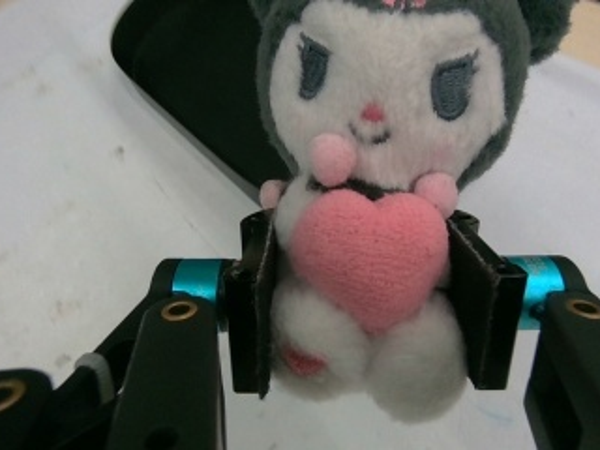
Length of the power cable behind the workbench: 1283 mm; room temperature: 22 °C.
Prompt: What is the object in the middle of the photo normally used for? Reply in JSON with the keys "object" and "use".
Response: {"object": "plush toy", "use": "playing with, cuddling or decoration"}

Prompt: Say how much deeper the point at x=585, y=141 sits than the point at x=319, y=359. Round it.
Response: 15cm.

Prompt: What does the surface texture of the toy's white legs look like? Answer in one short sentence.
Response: The legs look soft and fluffy.

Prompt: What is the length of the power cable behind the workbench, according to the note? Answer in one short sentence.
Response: The power cable behind the workbench is 1283 mm long.

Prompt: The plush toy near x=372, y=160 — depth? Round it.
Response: 6cm.

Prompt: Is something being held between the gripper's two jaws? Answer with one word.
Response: Yes

